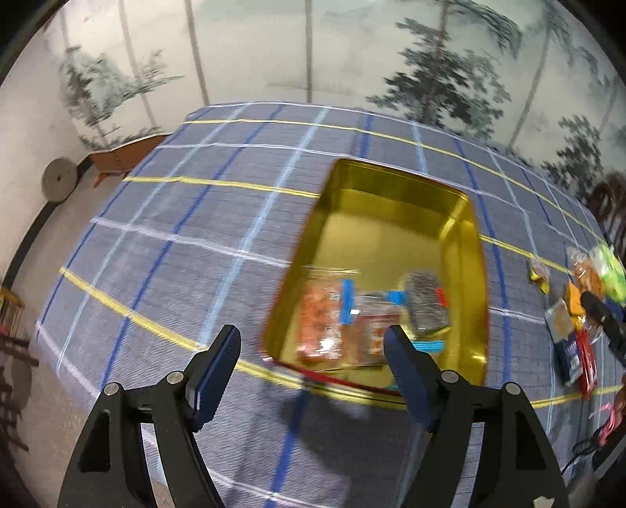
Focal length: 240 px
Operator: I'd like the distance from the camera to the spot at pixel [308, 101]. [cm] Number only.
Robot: 88.9
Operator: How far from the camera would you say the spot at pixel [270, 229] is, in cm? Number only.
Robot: 27.1
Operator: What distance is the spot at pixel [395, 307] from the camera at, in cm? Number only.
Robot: 19.7
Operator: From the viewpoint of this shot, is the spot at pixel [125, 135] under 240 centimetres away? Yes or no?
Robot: yes
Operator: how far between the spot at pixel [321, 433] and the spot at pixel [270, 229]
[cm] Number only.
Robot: 21.6
